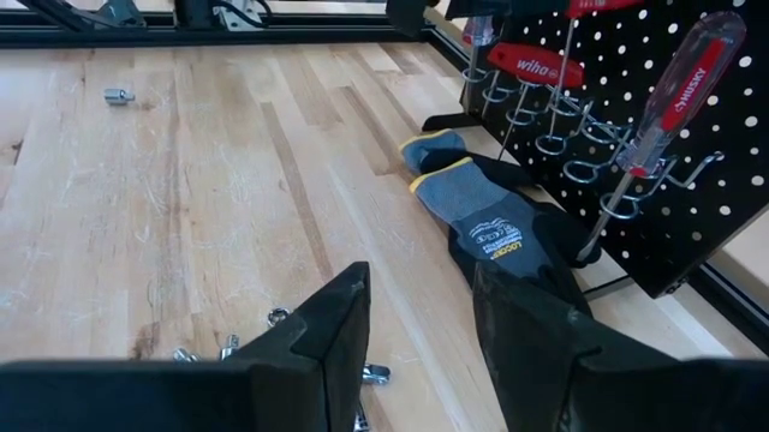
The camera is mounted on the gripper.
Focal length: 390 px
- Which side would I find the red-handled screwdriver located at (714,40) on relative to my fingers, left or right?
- right
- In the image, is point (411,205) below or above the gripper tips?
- In the image, point (411,205) is above the gripper tips.
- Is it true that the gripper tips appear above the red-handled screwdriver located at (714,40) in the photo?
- No.
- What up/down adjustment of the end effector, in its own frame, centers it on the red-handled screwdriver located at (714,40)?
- Approximately 69 millimetres up.
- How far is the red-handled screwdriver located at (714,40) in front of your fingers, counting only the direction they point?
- 111 millimetres ahead.
